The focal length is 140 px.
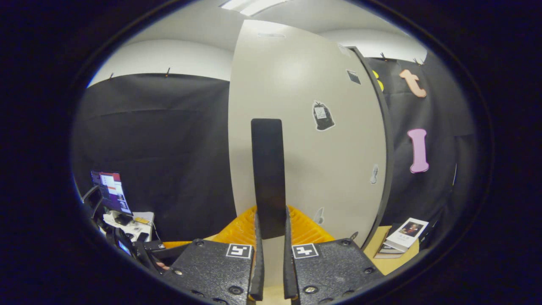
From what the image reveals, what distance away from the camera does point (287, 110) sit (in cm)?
16.5

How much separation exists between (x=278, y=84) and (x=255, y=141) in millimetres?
104

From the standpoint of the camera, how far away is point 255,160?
0.127 m

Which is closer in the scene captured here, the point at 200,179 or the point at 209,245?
the point at 209,245

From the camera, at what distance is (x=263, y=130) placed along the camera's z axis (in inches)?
4.91

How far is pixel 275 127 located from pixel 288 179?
0.076 m

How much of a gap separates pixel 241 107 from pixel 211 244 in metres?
0.157

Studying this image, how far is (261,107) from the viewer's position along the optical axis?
0.514 feet

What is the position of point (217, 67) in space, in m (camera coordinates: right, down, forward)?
(-0.478, -0.879, 0.890)

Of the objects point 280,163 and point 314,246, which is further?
point 280,163

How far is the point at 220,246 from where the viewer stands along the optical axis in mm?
63

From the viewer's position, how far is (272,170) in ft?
0.423

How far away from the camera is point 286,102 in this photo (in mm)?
164

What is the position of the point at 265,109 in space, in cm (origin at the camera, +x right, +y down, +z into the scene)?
(-0.8, -6.4, 15.8)

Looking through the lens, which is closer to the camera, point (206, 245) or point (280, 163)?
point (206, 245)

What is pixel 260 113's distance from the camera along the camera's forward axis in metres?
0.156

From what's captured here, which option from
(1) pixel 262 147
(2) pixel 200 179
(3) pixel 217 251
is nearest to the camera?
(3) pixel 217 251

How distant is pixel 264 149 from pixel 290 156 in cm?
4.9

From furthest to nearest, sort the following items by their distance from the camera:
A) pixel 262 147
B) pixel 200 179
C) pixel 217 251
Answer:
pixel 200 179
pixel 262 147
pixel 217 251

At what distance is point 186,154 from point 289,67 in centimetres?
46.6

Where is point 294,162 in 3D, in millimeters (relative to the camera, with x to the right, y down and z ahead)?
(27, 10, 166)

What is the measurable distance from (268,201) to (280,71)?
7.74 inches

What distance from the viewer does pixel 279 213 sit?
5.25 inches
